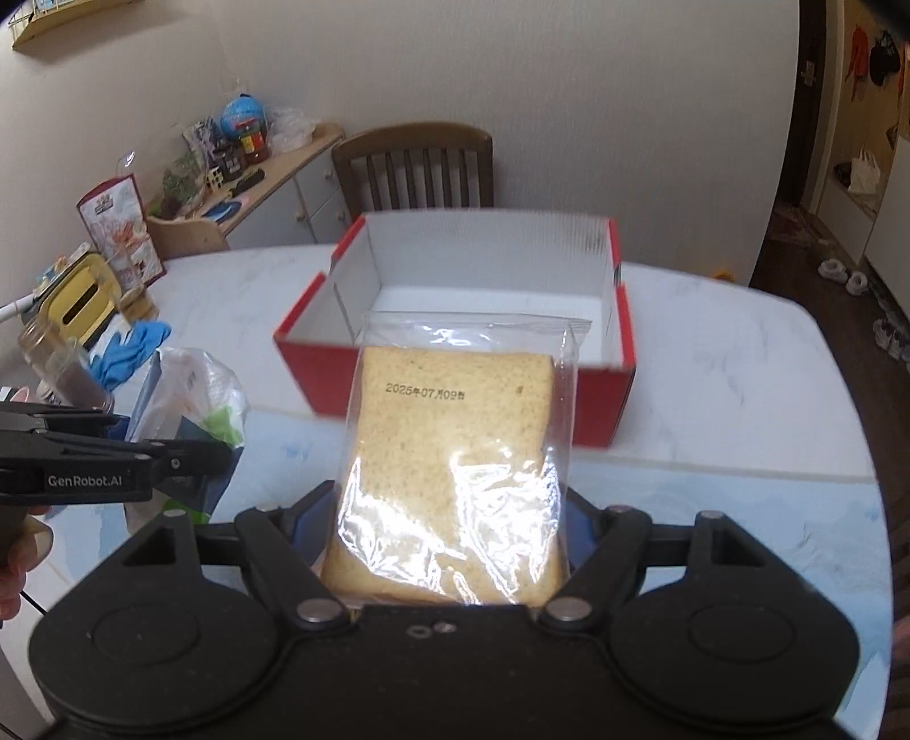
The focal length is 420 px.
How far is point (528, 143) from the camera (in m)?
0.99
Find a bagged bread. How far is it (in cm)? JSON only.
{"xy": [450, 494], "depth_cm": 12.7}
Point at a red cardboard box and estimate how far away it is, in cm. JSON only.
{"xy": [491, 260], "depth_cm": 45.7}
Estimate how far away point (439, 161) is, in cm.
105.2
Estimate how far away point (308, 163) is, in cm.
92.5
